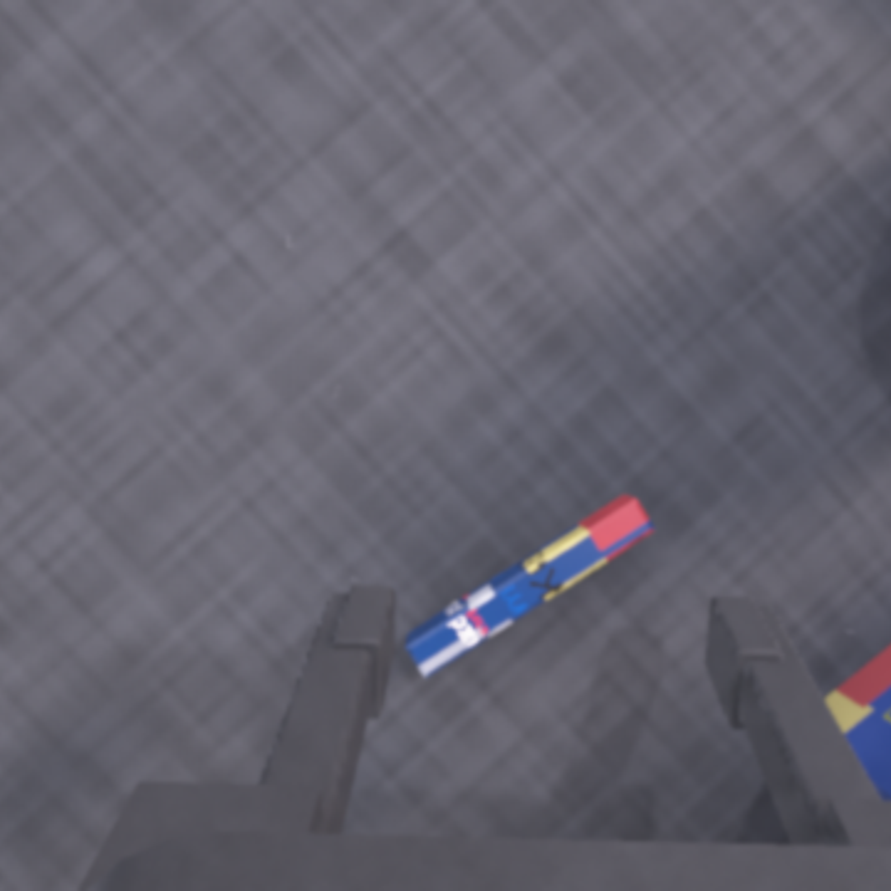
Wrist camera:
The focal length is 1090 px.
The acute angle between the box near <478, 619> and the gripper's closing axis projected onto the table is 34°.
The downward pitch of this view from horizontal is 89°.
